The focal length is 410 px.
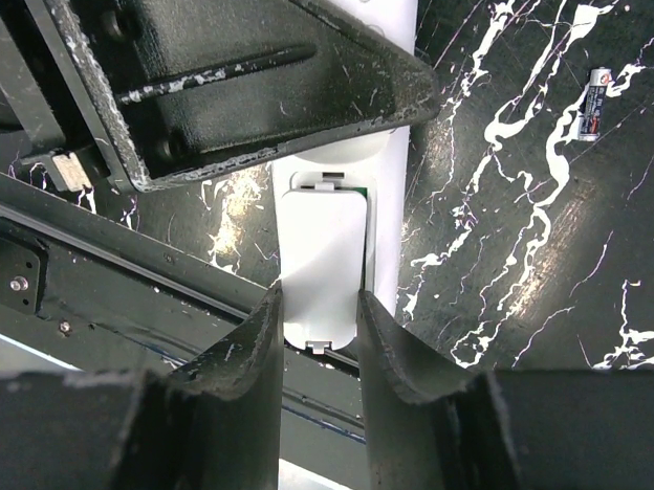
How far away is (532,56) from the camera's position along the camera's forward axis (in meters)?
0.252

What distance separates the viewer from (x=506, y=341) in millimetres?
315

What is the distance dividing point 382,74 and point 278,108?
0.028m

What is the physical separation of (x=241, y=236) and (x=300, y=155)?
0.213 m

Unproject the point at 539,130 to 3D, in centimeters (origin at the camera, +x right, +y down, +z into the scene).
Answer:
(13.8, -7.5, 26.5)

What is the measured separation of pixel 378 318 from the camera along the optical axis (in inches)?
4.36

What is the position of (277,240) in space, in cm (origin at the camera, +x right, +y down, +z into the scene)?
(-3.9, -0.4, 32.3)

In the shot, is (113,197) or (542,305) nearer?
(542,305)

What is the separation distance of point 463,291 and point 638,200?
12.9cm

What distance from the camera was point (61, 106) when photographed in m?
0.100

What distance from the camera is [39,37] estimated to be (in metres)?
0.097

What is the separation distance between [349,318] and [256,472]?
8.8 centimetres

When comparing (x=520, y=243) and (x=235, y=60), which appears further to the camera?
(x=520, y=243)

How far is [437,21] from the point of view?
0.256m

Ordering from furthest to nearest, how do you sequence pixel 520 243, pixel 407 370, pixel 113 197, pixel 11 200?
pixel 11 200, pixel 113 197, pixel 520 243, pixel 407 370

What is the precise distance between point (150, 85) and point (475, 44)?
0.737 ft

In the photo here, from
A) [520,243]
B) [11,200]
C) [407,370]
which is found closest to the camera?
[407,370]

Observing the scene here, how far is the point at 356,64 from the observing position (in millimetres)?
103

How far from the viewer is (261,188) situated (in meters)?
0.312

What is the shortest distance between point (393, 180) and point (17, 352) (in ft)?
1.484

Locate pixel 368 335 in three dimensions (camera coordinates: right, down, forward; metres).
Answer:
(0.010, 0.023, 0.104)

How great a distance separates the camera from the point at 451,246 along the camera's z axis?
300 mm

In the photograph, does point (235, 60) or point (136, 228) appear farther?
point (136, 228)
